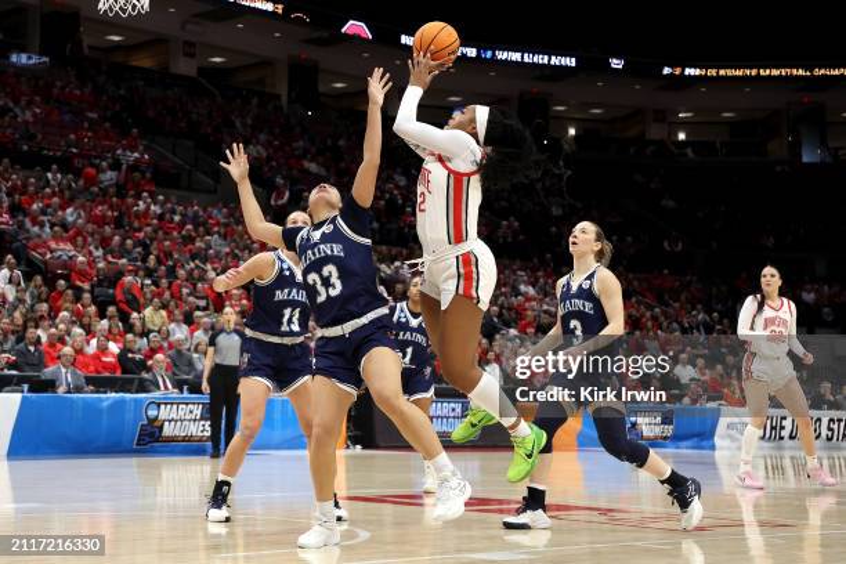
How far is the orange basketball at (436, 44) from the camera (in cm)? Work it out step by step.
Edge pixels: (413, 42), (460, 42)
Physical size ~ 29.7 cm
Size in the image = 460 - 413 = 47 px
Focal length ~ 1160 px
Distance = focal length * physical size / size in the image = 1160 * 29.7 / 47 = 733.0 cm
